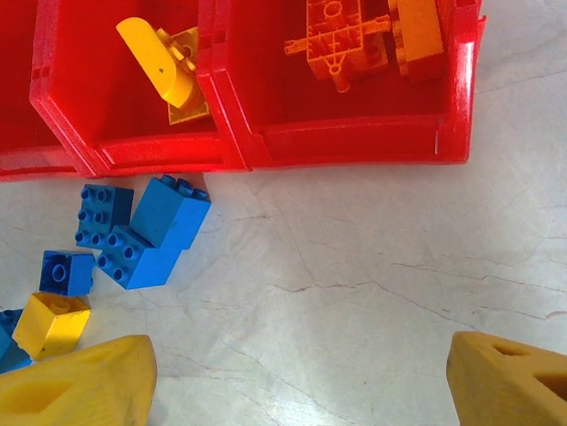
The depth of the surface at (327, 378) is 9.5 in.
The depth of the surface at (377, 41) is 9.0 in.
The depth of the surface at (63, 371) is 2.9 in.
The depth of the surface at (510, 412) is 2.7 in.
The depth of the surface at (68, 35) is 9.8 in.
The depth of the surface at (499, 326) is 8.2 in.
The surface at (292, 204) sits 10.2 in from the camera.
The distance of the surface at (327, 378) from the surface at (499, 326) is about 4.0 in.
